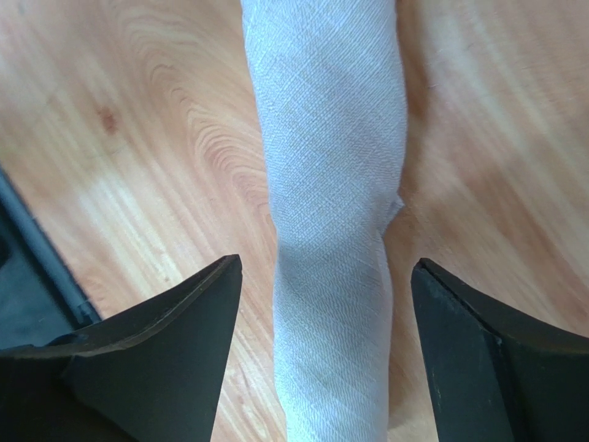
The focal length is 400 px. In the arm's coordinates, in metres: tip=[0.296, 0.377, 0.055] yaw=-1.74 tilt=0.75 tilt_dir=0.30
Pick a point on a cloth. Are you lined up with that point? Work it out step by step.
Cloth: pixel (326, 72)
Going straight down, the gripper lands at: (326, 263)
Offset right in the image ≈ 0.000 m
Offset up in the image ≈ 0.069 m
Image right, in the arm's axes = (cos(yaw), sin(yaw)) = (cos(-1.74), sin(-1.74)) = (-0.168, -0.986)
Image up, in the arm's axes = (-sin(yaw), cos(yaw)) = (0.986, -0.168)
Move = offset right · image right + offset up · image up = 0.000 · (-0.168, -0.986) + 0.069 · (0.986, -0.168) = (0.068, -0.012) m
New position = tip + move = (0.296, 0.377) + (0.068, -0.012) = (0.364, 0.365) m
Distance to move = √(0.068² + (-0.012)²) = 0.069 m
Lined up (within 0.02 m)? 0.069 ≥ 0.02, so no
